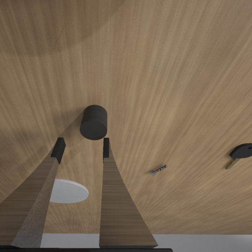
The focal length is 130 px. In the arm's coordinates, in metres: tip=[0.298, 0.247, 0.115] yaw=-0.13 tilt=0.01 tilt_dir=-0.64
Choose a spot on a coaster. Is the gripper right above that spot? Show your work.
Coaster: pixel (68, 191)
Spot straight below the gripper: (87, 124)
Gap right in the picture ≈ -0.051 m
Gap up in the picture ≈ -0.160 m
Picture right, in the arm's axes = (cos(yaw), sin(yaw)) = (cos(-0.13), sin(-0.13)) = (0.992, -0.130)
Picture up, in the arm's axes = (-sin(yaw), cos(yaw)) = (0.130, 0.992)
Move = gap right × picture right + gap up × picture up = -0.051 × (0.992, -0.130) + (-0.160) × (0.130, 0.992) = (-0.071, -0.152) m
Target = tip + move = (0.298, 0.247) + (-0.071, -0.152) = (0.227, 0.095) m
Length of the move = √((-0.071)² + (-0.152)²) = 0.168 m
Lined up (within 0.02 m)? 0.168 ≥ 0.02, so no
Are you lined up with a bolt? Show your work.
Bolt: pixel (153, 171)
Spot straight below the gripper: (87, 124)
Gap right in the picture ≈ 0.087 m
Gap up in the picture ≈ -0.087 m
Picture right, in the arm's axes = (cos(yaw), sin(yaw)) = (cos(-0.13), sin(-0.13)) = (0.992, -0.130)
Picture up, in the arm's axes = (-sin(yaw), cos(yaw)) = (0.130, 0.992)
Move = gap right × picture right + gap up × picture up = 0.087 × (0.992, -0.130) + (-0.087) × (0.130, 0.992) = (0.075, -0.098) m
Target = tip + move = (0.298, 0.247) + (0.075, -0.098) = (0.373, 0.149) m
Length of the move = √(0.075² + (-0.098)²) = 0.123 m
Lined up (within 0.02 m)? 0.123 ≥ 0.02, so no
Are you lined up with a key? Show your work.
Key: pixel (243, 152)
Spot straight below the gripper: (87, 124)
Gap right in the picture ≈ 0.185 m
Gap up in the picture ≈ -0.042 m
Picture right, in the arm's axes = (cos(yaw), sin(yaw)) = (cos(-0.13), sin(-0.13)) = (0.992, -0.130)
Picture up, in the arm's axes = (-sin(yaw), cos(yaw)) = (0.130, 0.992)
Move = gap right × picture right + gap up × picture up = 0.185 × (0.992, -0.130) + (-0.042) × (0.130, 0.992) = (0.178, -0.066) m
Target = tip + move = (0.298, 0.247) + (0.178, -0.066) = (0.476, 0.181) m
Length of the move = √(0.178² + (-0.066)²) = 0.190 m
Lined up (within 0.02 m)? 0.190 ≥ 0.02, so no
